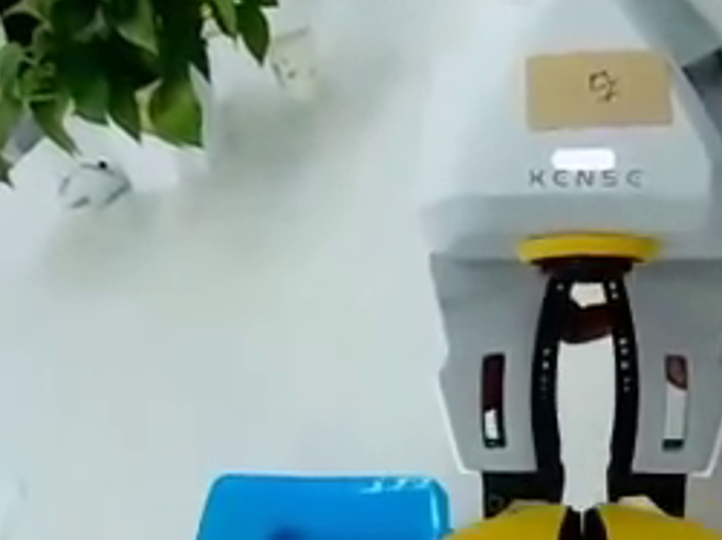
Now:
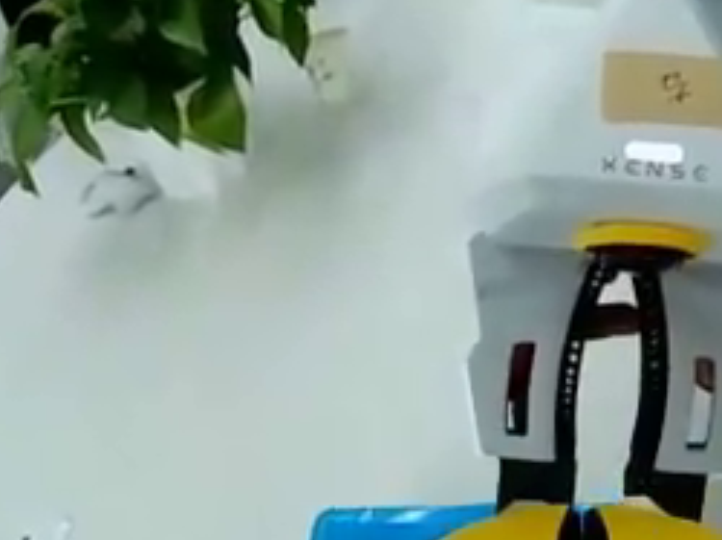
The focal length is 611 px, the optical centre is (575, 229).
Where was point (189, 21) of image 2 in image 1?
[145, 23]
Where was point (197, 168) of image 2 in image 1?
[163, 163]
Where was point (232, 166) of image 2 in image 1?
[196, 160]
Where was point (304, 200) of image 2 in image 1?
[259, 195]
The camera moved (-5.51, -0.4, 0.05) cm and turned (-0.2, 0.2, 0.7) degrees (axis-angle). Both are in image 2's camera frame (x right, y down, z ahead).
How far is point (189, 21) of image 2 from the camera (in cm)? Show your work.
Same point in image 1: (145, 23)
Lens distortion: too large to triangulate
Estimated depth ~ 39.3 cm
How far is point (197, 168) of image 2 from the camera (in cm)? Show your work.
Same point in image 1: (163, 163)
Lens distortion: too large to triangulate
Estimated depth ~ 55.9 cm
